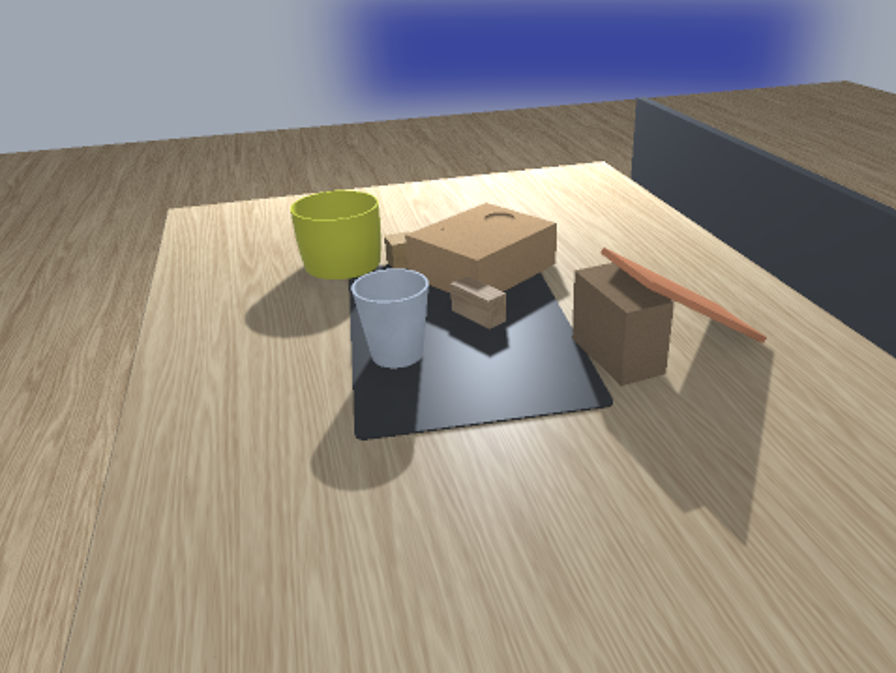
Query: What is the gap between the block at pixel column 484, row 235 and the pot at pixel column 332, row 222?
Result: 54 millimetres
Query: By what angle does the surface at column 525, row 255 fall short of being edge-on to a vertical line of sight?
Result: 0°
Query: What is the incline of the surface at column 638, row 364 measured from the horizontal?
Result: 90°
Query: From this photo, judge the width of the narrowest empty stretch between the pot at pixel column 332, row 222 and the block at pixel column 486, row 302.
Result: 173 millimetres
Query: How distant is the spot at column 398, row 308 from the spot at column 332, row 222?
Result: 272 millimetres
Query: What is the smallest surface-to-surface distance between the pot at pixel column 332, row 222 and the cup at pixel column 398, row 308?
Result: 184 millimetres
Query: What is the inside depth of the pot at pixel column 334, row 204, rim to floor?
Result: 87 millimetres
